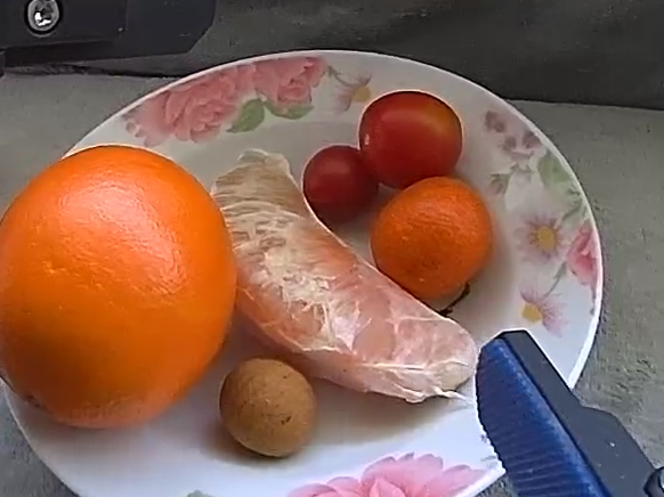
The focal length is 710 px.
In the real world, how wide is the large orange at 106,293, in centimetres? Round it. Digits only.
6

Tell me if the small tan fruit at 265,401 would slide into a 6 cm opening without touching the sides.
Yes

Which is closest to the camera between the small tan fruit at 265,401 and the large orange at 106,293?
large orange

